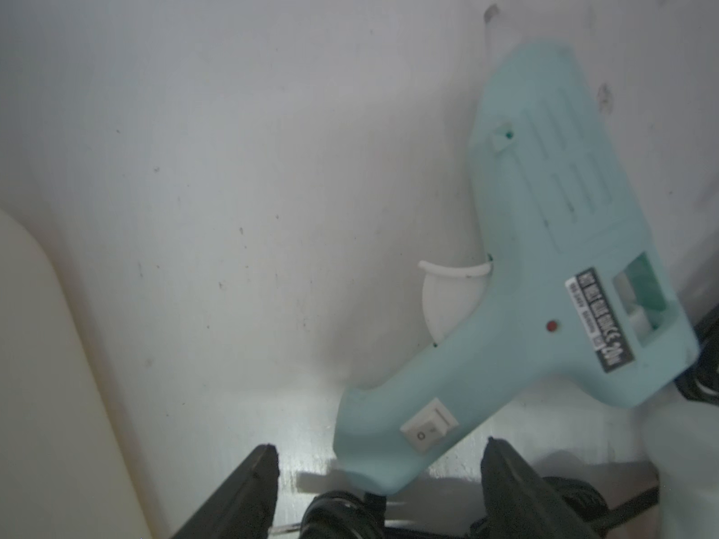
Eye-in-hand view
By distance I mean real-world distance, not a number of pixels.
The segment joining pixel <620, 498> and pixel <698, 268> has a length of 8.5 centimetres.
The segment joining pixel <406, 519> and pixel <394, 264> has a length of 9.9 centimetres.
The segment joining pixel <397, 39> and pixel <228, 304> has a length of 11.2 centimetres.
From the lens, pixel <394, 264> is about 11.5 centimetres away.
